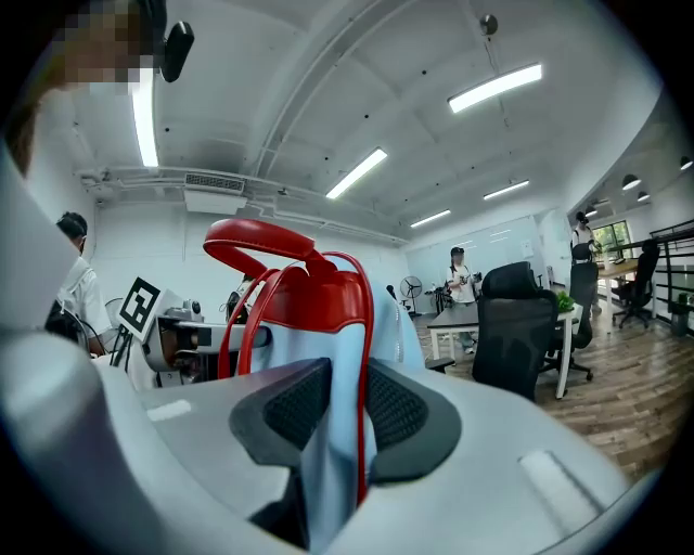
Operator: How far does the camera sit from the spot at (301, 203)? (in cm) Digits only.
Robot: 364.6
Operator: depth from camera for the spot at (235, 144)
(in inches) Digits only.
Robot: 72.2
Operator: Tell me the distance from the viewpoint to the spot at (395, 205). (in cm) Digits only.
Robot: 509.8
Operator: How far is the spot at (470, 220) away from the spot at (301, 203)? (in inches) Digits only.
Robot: 201.9
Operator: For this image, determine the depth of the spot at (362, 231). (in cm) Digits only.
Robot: 433.6
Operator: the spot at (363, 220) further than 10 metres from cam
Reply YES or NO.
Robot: NO
